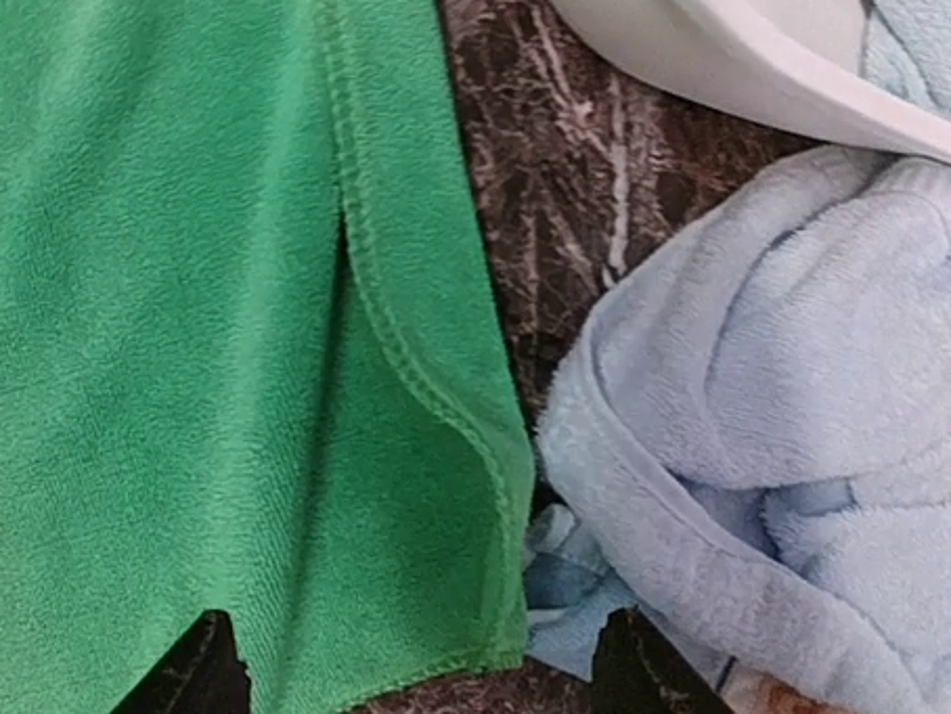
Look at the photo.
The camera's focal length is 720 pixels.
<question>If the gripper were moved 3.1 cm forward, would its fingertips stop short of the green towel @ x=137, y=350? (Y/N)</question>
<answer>Y</answer>
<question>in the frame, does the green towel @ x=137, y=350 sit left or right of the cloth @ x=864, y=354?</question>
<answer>left</answer>
